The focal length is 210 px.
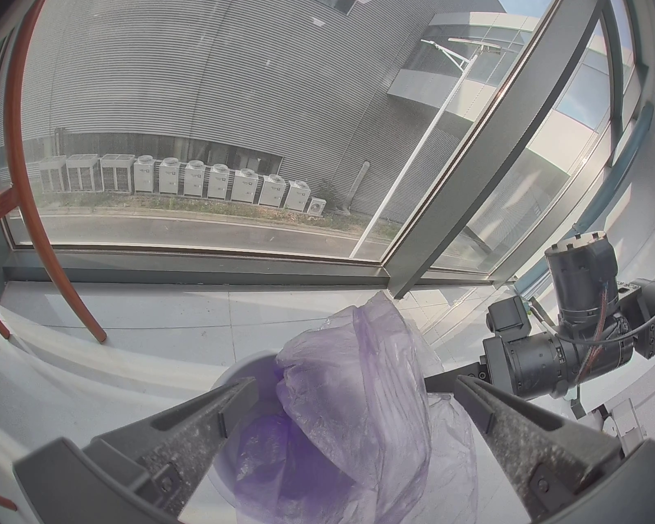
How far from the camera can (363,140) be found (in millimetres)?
522

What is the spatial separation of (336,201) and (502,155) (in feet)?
1.764

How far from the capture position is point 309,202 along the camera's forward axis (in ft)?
2.006

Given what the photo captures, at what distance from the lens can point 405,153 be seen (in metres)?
0.584

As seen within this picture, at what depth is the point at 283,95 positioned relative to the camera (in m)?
0.390

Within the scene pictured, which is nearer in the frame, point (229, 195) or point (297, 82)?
point (297, 82)

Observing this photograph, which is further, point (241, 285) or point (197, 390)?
point (241, 285)

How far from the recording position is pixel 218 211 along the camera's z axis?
0.531m

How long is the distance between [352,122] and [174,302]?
2.095 ft

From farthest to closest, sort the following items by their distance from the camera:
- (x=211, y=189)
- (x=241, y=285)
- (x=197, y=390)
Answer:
1. (x=241, y=285)
2. (x=211, y=189)
3. (x=197, y=390)

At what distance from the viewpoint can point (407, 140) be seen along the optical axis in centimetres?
55.1

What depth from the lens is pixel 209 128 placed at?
387 mm

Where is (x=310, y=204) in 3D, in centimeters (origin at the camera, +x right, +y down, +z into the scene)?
(-4.9, -16.8, 61.9)

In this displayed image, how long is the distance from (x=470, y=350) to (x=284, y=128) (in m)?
1.113

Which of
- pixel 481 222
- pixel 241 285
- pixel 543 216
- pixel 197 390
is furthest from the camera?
pixel 543 216

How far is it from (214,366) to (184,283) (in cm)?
25.1

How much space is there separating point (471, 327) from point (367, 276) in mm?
688

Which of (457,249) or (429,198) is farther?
(457,249)

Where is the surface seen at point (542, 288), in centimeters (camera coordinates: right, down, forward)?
(260.4, 28.0, 183.1)

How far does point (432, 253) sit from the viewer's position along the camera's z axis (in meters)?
0.714

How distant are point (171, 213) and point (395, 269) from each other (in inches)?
31.19

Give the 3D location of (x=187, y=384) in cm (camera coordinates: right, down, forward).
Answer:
(-30.5, 25.1, 37.2)

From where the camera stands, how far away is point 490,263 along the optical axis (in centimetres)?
138.7
